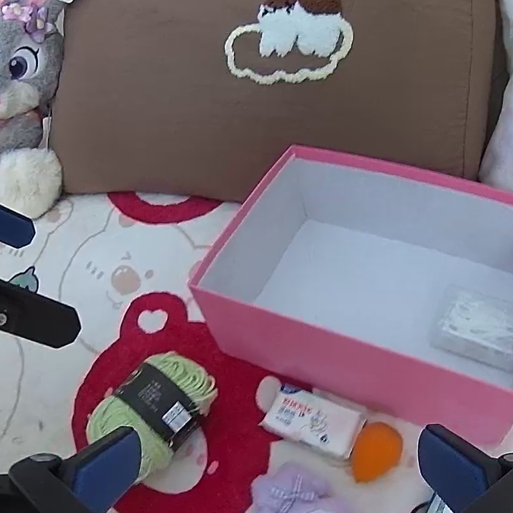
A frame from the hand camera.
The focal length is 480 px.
Question: Of the grey bunny plush or the green yarn ball, which one would someone be wrong to call the one on the left in this photo?
Answer: the green yarn ball

Question: If you cut the picture in two and binned the half with the green yarn ball, which half, right or left, did you bin?
Answer: left

Question: Explaining to a person looking back at the camera: is the white tissue pack on their left or right relative to the grey bunny plush?
Answer: left

